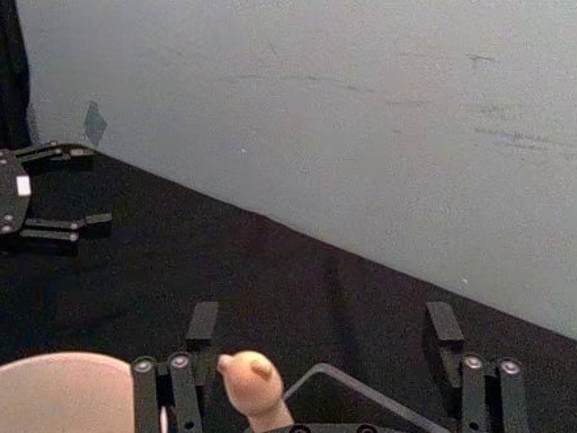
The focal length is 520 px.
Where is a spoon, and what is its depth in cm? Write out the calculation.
Pixel: (251, 387)
Opposite edges: (229, 398), (282, 380)
Span in pixels = sqrt((282 - 229)^2 + (398 - 380)^2) = 56 px
Actual span ≈ 1.9 cm
Distance = focal length * actual span / span in pixels = 520 * 1.9 / 56 = 17.6 cm
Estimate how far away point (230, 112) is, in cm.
62.6
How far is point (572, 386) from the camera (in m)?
0.373
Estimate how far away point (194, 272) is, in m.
0.517
